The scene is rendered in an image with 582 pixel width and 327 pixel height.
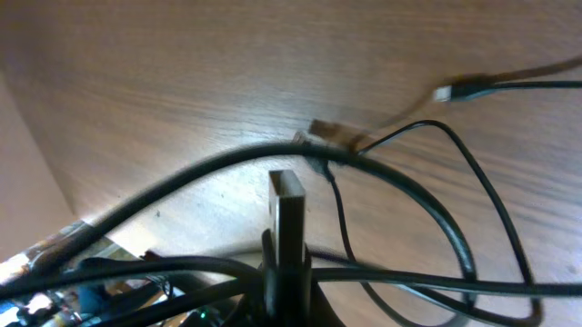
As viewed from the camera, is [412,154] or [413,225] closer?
[412,154]

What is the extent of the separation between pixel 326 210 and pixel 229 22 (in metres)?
0.18

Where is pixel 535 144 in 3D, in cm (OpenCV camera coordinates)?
(13.6, -1.0, 16.1)

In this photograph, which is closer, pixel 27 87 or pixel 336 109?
pixel 336 109

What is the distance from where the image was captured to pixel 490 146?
0.568ft

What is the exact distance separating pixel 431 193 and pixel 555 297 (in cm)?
9.9

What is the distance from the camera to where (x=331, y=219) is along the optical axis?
0.892 ft

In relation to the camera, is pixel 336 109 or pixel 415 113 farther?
pixel 336 109

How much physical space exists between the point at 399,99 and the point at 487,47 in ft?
0.17

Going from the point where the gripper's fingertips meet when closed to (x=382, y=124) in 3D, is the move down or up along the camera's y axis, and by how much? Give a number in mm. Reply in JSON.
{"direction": "up", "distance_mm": 61}

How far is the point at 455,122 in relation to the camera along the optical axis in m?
0.18

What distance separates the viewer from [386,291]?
276 mm

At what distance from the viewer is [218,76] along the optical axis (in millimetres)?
268

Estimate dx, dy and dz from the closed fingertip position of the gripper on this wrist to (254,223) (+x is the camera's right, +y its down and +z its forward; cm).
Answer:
(-3.9, 3.6, 24.7)

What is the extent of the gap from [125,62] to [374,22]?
288mm

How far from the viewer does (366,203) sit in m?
0.24

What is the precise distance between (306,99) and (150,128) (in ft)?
0.78

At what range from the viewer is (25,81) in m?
0.53

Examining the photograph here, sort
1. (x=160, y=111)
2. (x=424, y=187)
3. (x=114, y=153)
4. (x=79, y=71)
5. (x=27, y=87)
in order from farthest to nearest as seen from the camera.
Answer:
(x=27, y=87), (x=114, y=153), (x=79, y=71), (x=160, y=111), (x=424, y=187)

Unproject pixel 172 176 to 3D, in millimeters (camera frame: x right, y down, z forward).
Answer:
(-144, 17, 366)

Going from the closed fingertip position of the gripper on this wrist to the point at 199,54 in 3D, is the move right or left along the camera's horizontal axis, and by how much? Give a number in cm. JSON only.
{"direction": "left", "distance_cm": 8.1}

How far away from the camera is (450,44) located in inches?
6.37

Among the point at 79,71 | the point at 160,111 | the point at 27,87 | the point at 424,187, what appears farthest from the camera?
the point at 27,87

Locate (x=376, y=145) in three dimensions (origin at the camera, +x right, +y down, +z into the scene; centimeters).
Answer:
(6.3, -1.2, 21.4)

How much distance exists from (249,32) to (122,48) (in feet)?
0.62

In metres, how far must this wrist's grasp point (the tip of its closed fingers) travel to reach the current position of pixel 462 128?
0.14

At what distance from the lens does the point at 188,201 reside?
40.4cm
